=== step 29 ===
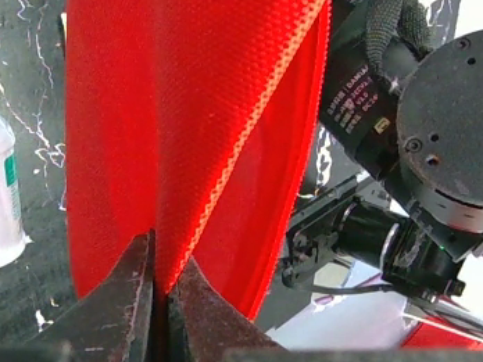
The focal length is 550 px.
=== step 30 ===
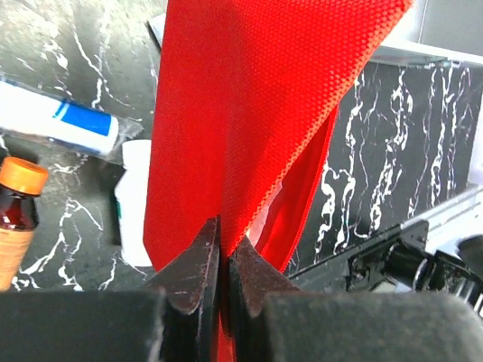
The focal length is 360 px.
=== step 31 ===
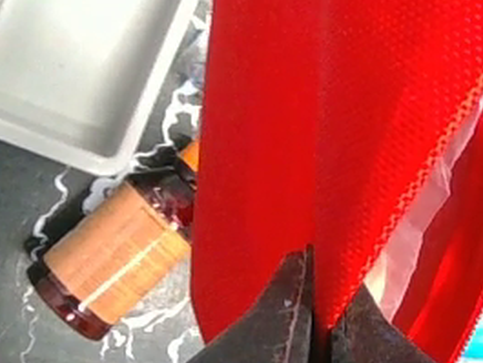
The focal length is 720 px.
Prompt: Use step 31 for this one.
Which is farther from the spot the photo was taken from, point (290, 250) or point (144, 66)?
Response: point (144, 66)

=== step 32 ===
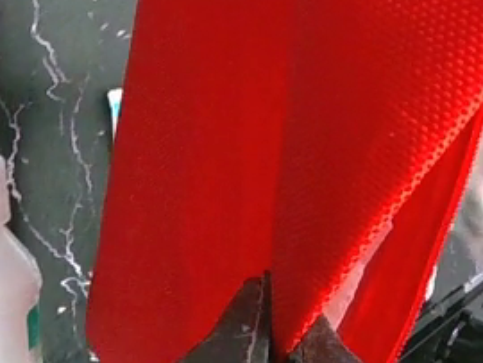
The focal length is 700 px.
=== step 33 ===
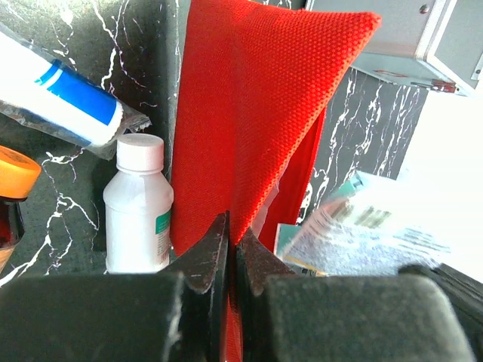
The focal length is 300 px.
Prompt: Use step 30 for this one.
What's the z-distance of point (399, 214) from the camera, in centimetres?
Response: about 57.7 centimeters

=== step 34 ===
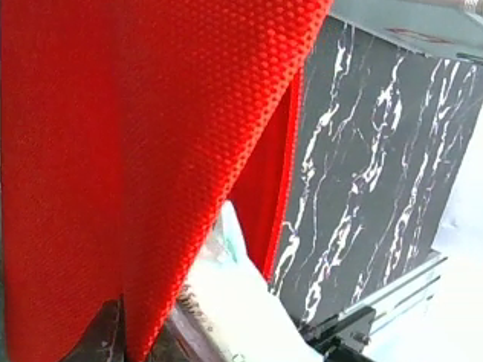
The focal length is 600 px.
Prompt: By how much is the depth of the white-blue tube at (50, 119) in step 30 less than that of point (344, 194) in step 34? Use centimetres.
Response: 27.2 centimeters

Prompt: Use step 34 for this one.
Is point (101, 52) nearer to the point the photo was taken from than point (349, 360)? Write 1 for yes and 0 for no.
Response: 1

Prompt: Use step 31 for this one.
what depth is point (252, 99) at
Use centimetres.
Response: about 15.2 centimeters

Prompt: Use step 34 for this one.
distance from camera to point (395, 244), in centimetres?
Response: about 64.9 centimeters

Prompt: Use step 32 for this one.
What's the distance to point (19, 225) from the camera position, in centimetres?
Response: about 26.1 centimeters

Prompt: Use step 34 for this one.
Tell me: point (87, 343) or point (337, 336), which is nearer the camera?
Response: point (87, 343)

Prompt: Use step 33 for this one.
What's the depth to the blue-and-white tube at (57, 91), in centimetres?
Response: about 13.8 centimeters

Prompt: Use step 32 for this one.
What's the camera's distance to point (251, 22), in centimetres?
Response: about 13.8 centimeters

